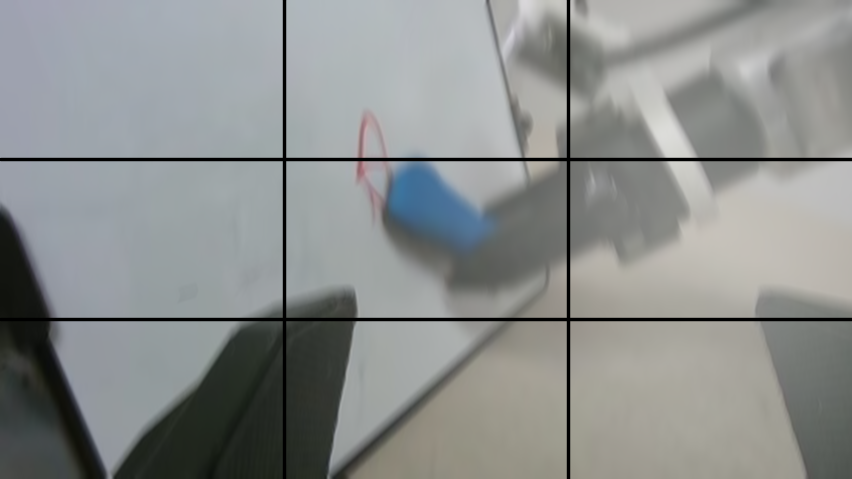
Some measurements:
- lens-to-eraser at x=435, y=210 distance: 251 mm.
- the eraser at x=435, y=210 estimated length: 45 mm.
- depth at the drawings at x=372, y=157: 246 mm.
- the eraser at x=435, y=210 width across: 25 mm.
